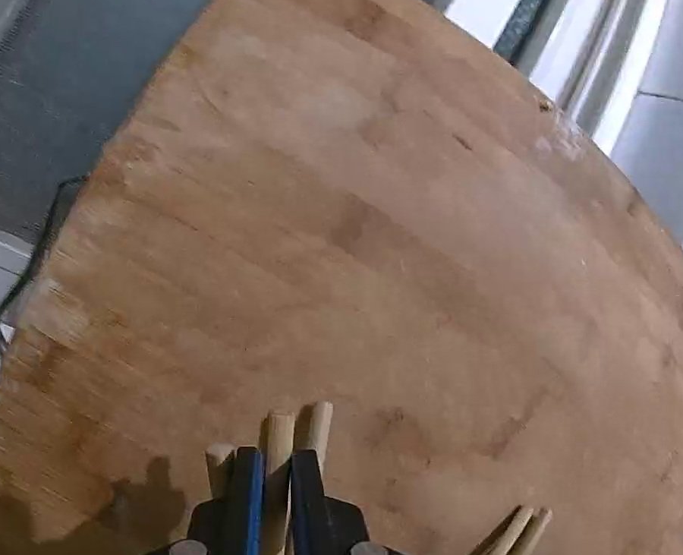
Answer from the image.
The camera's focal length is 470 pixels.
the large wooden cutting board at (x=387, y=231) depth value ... 0.19 m
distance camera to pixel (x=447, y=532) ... 0.20 m
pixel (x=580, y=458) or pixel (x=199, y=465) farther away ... pixel (x=580, y=458)
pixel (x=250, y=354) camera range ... 0.18 m
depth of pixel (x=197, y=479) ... 0.17 m
